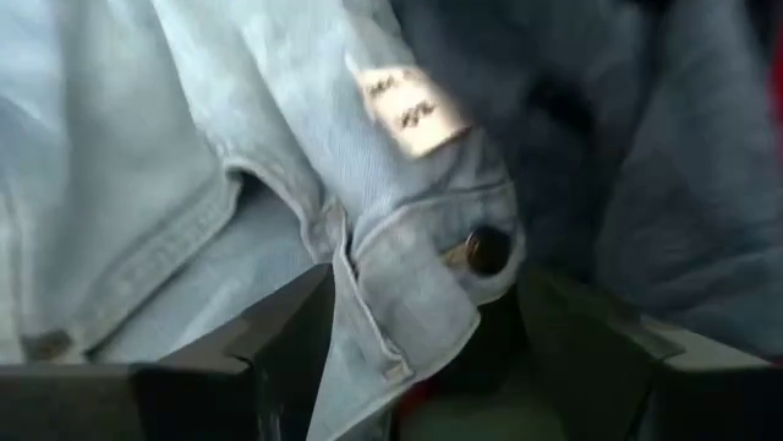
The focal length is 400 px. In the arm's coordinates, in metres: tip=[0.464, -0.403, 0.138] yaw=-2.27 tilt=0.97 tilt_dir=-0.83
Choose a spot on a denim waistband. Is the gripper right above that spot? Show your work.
Denim waistband: at (404, 245)
Where the gripper would land: (429, 289)
Error right in the image ≈ -0.008 m
Error up in the image ≈ 0.010 m
Image right, in the arm's axes = (cos(yaw), sin(yaw)) = (cos(-2.27), sin(-2.27)) = (-0.644, -0.765)
Image up, in the arm's axes = (-sin(yaw), cos(yaw)) = (0.765, -0.644)
Move = error right · image right + error up · image up = -0.008 · (-0.644, -0.765) + 0.010 · (0.765, -0.644) = (0.013, 0.000) m
New position = tip + move = (0.464, -0.403) + (0.013, 0.000) = (0.477, -0.403) m
Length of the move = √(0.013² + 0.000²) = 0.013 m
Lined up (within 0.02 m)? 0.013 < 0.02, so yes
